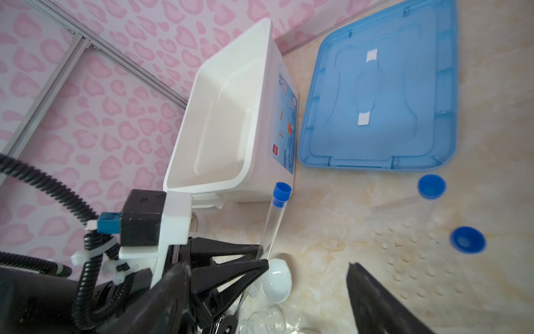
**If you cropped rows off the top of the photo one at a time, which of the blue cap @ (431, 184) or the blue lid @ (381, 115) would disappear first? Return JSON.**
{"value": "the blue lid"}

**Suppose the blue lid were carried across to the other side of the gripper. Would the gripper then be to the left of it, as the camera sees it? Return JSON.**
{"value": "no"}

**If you index the photo as a matrix with rows counted from the top, does the blue lid sit in a later row than the blue cap @ (431, 184)? Return JSON.**
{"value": "no"}

**Is a right pan the correct fix for the blue lid being off-centre? Return JSON.**
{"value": "yes"}

